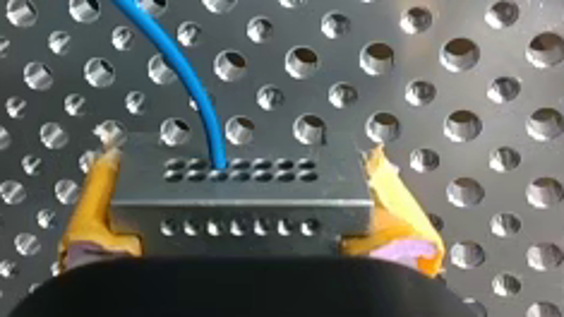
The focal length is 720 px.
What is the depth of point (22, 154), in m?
0.230
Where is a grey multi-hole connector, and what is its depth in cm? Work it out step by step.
Pixel: (279, 205)
Opposite edges: (111, 201), (370, 201)
Span in pixels = 370 - 111 = 259 px
Physical span ≈ 4.1 cm
Depth = focal length × physical span / span in pixels = 720 × 4.1 / 259 = 11.4 cm
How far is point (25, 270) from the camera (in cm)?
24.9
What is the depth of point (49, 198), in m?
0.234
